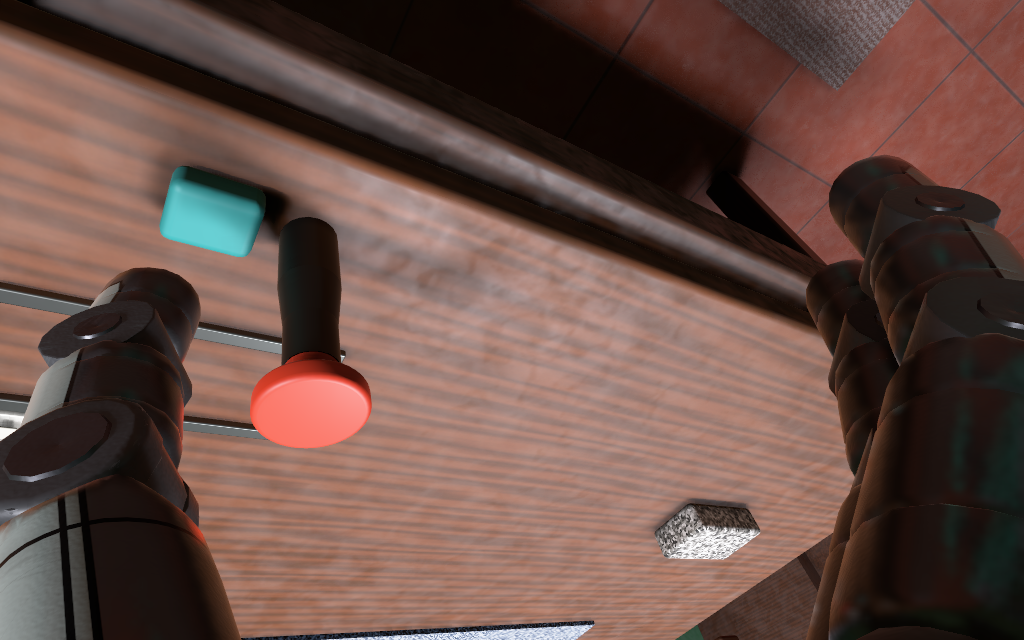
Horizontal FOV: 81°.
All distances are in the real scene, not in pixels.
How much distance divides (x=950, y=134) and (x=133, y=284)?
7.185 ft

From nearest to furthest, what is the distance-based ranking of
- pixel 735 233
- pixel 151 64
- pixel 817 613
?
pixel 817 613
pixel 151 64
pixel 735 233

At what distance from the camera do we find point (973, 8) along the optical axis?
4.842 feet

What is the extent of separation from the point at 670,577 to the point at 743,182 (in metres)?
1.03

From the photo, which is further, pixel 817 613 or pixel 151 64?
pixel 151 64

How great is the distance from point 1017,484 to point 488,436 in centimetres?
68.4

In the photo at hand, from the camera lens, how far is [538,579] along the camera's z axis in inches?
41.54

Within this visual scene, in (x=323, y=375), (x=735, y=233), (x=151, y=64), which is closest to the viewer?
(x=323, y=375)

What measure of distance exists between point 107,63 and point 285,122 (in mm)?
105

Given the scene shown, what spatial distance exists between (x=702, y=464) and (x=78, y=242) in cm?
81.9

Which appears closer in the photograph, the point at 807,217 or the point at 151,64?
the point at 151,64

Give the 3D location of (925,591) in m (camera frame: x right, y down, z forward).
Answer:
(0.030, 0.019, 0.043)

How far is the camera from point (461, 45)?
1.23 metres

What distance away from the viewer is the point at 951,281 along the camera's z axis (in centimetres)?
7.5

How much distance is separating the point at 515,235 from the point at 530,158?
72 mm

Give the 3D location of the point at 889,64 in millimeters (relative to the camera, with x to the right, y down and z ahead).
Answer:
(966, -654, 1527)

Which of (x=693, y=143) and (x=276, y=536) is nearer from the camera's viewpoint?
(x=276, y=536)

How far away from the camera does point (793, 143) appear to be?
1624 mm

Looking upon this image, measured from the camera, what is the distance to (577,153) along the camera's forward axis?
606 mm

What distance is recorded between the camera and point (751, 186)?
1692 millimetres

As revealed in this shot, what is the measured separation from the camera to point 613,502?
0.92 metres

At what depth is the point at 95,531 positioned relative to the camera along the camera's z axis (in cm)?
6.4

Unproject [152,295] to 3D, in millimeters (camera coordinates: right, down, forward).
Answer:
(-70, -5, 116)
